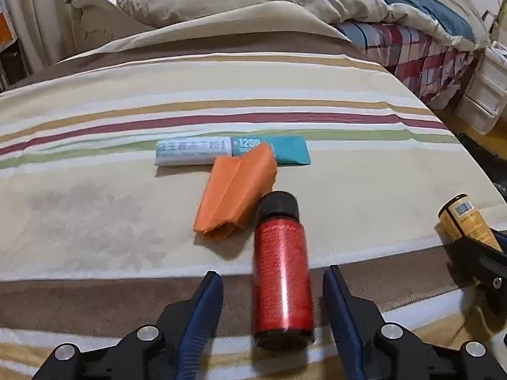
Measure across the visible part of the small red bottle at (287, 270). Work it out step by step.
Physical size ≈ 2.2 cm
Edges: (253, 270), (309, 270)
Size in the image = 309 − 253 = 56 px
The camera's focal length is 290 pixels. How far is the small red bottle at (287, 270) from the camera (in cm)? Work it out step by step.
Distance = focal length × physical size ÷ size in the image = 290 × 2.2 ÷ 56 = 11.4 cm
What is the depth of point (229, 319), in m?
0.116
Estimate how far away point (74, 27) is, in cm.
109.2
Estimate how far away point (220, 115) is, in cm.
20.5
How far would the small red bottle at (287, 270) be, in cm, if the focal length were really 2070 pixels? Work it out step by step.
Distance = focal length × physical size ÷ size in the image = 2070 × 2.2 ÷ 56 = 81.3 cm
